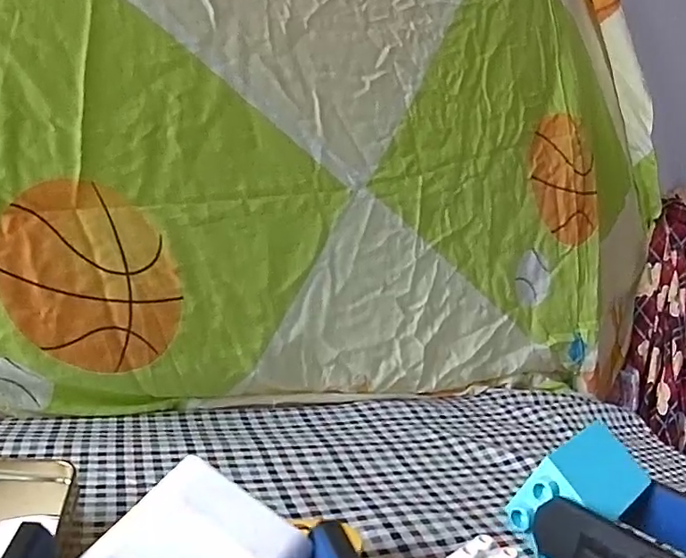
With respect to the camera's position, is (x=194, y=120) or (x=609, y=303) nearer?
(x=194, y=120)

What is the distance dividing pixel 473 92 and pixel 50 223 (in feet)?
1.459

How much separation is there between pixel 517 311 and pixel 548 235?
4.00 inches

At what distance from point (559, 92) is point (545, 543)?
0.624 meters

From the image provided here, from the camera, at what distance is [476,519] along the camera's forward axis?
34.5 cm

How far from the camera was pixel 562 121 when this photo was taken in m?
0.636

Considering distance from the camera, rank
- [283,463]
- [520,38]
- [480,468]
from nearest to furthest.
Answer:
[283,463] → [480,468] → [520,38]

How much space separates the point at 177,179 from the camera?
423 millimetres

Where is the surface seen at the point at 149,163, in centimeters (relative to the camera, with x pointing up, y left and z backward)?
(9.6, 14.8, -41.0)

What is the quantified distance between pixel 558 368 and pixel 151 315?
50.3 cm

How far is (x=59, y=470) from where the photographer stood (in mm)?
244

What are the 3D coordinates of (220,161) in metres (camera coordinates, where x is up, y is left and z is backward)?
(0.099, 0.096, -0.440)

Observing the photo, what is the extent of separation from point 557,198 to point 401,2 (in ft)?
0.940

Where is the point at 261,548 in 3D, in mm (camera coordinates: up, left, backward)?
(-54, 15, -100)

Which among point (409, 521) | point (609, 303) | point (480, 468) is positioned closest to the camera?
point (409, 521)

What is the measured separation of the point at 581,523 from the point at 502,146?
0.515m

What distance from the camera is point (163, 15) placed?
0.404 m

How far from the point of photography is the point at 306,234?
1.590ft

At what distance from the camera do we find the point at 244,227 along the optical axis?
0.455 meters

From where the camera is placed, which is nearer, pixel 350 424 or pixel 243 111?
pixel 243 111

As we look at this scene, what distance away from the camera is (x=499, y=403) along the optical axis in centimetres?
57.5

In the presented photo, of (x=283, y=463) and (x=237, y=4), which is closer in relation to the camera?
(x=283, y=463)

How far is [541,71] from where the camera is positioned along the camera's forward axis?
2.033 feet
